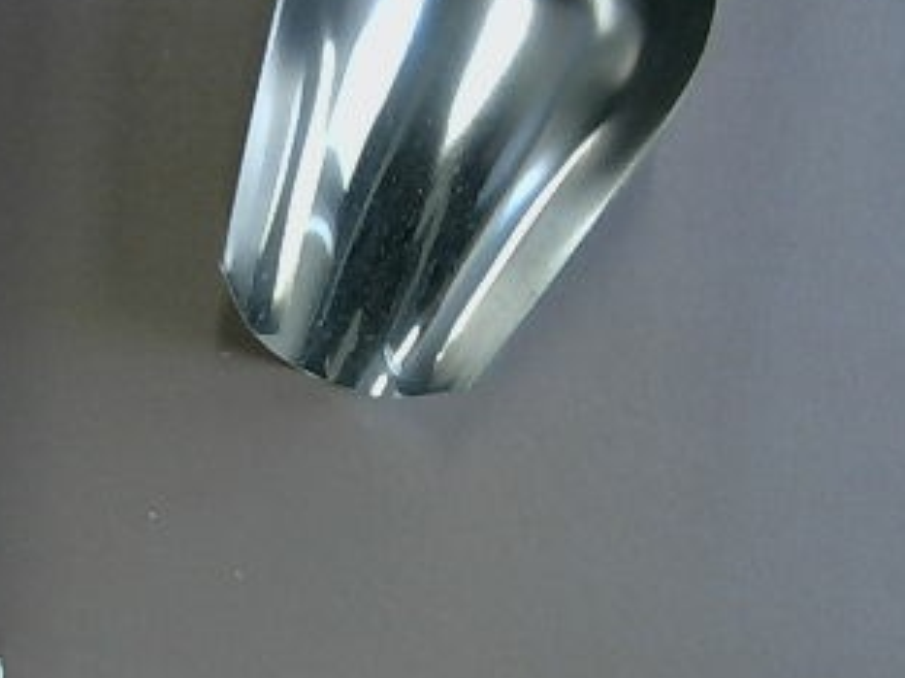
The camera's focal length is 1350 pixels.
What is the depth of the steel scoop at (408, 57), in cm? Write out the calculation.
Actual size: about 9.4 cm
Edges: (273, 18), (658, 131)
Apparent size = sqrt((658 - 273)^2 + (131 - 18)^2) = 401 px
Distance from the camera = focal length * actual size / apparent size = 1350 * 9.4 / 401 = 31.6 cm
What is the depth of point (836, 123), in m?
0.350
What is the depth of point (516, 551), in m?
0.348
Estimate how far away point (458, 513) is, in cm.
34.7
